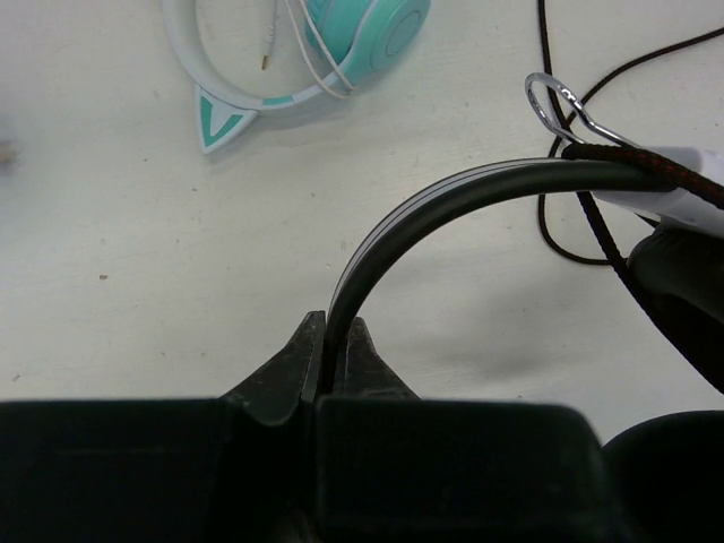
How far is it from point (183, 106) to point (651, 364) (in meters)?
0.41

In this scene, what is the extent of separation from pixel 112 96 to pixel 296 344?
13.33 inches

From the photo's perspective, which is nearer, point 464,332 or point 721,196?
point 721,196

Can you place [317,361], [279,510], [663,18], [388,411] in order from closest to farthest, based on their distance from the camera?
[388,411]
[279,510]
[317,361]
[663,18]

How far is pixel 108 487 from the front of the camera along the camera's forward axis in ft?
0.10

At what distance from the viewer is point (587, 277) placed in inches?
12.89

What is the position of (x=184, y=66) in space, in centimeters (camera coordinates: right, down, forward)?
(-12.2, -15.2, 31.9)

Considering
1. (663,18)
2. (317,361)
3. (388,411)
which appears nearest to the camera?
(388,411)

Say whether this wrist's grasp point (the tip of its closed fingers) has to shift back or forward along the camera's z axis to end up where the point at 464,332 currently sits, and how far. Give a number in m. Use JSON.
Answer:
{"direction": "forward", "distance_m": 0.189}

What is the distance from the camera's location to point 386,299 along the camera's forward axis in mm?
342

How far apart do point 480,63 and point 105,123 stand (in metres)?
0.30

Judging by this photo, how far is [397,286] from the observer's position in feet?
1.12

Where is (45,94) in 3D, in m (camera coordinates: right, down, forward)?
(-0.250, -0.147, 0.357)

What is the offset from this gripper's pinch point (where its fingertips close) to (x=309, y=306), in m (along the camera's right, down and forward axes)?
(-0.029, 0.007, 0.198)

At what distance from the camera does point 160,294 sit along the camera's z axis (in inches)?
14.12

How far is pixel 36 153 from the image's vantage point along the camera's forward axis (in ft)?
1.18

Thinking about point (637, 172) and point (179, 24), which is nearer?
point (637, 172)

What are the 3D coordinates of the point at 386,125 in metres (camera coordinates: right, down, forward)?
(0.025, -0.114, 0.334)

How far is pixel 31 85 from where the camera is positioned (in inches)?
14.07

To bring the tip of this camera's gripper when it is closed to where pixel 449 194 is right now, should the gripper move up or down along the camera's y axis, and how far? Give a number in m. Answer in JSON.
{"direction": "up", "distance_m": 0.038}

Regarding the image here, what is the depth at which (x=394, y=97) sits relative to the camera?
1.091 feet

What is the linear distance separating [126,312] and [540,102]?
36.1cm

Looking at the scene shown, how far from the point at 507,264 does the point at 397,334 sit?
9.8 cm

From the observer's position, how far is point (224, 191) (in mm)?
349

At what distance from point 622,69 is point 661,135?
0.180 feet

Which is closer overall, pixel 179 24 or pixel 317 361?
pixel 317 361

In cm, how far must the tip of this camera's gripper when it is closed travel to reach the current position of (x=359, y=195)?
20.5
